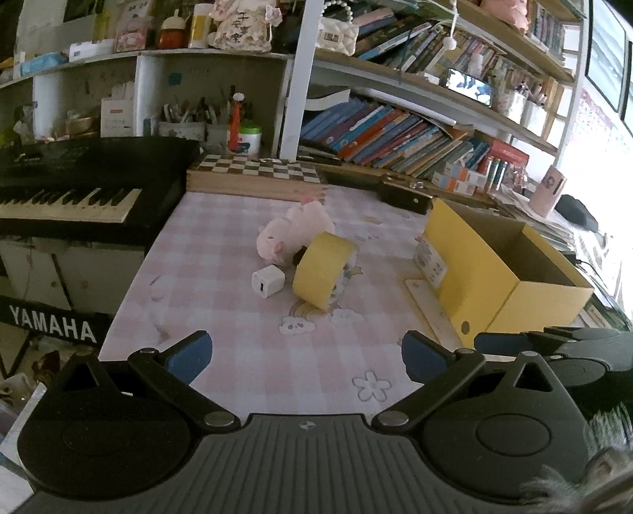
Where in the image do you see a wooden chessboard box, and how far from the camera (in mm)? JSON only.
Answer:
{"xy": [257, 174], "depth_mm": 555}

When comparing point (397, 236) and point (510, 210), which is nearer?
point (397, 236)

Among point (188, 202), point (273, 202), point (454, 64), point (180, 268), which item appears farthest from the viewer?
point (454, 64)

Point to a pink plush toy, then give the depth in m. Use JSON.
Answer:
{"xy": [293, 229], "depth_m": 0.367}

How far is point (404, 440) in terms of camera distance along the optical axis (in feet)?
0.171

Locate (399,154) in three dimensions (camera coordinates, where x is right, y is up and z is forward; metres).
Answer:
(0.271, 0.311, 0.780)

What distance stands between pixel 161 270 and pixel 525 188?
1.106 meters

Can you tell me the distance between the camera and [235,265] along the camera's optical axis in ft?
1.253

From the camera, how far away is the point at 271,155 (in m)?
0.732

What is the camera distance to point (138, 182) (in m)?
0.484

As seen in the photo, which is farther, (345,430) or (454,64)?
(454,64)

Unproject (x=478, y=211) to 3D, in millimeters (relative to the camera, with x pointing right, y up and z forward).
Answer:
(293, 87, 435)

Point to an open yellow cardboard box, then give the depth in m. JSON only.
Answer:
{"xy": [487, 285], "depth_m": 0.297}

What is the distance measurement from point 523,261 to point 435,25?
0.646 m

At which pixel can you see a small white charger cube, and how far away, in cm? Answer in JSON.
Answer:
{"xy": [268, 281], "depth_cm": 33.1}

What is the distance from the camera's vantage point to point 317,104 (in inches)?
25.31

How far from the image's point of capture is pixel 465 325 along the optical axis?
1.072ft

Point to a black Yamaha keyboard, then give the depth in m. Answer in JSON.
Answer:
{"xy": [79, 190], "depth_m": 0.450}

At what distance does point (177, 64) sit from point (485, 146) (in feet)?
3.367

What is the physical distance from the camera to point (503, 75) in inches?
23.18

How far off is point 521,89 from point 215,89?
36.34 inches

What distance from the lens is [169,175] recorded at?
507mm
